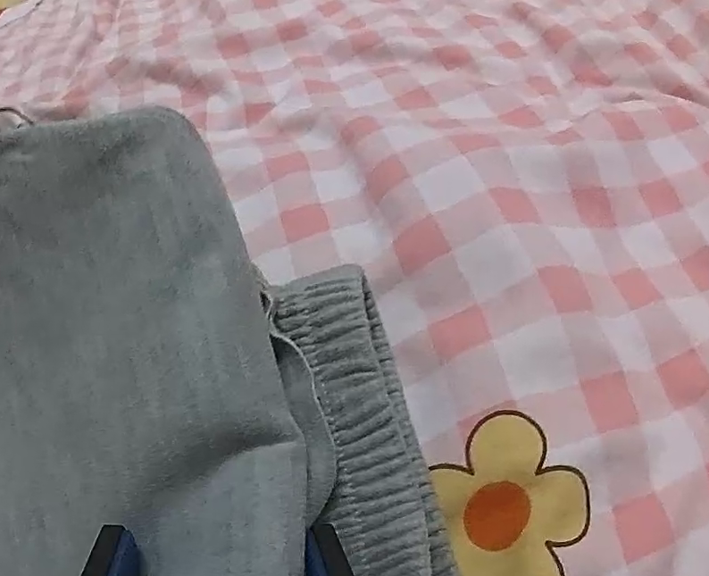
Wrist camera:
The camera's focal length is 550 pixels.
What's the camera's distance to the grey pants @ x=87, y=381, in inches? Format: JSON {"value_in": 4.8}
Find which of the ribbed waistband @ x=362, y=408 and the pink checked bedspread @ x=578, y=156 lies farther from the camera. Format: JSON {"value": "pink checked bedspread"}
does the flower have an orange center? yes, it does
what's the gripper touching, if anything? its tips are at the folded grey fabric, but it's not clear if they're gripping it.
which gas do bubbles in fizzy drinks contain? carbon dioxide
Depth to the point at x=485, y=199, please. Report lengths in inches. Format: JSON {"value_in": 7.0}
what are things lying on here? a pink and white checked cloth
